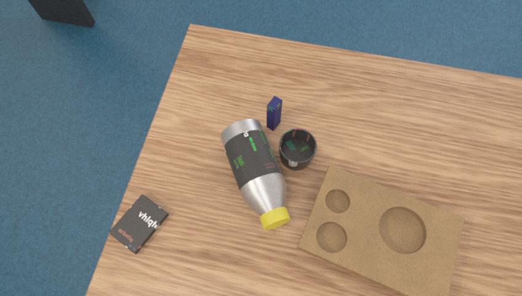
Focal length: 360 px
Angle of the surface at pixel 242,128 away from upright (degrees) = 89
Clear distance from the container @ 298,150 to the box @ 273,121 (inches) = 0.8
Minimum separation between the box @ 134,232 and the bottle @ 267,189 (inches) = 3.3
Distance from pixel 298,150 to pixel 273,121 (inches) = 1.9
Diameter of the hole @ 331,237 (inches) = 1.3
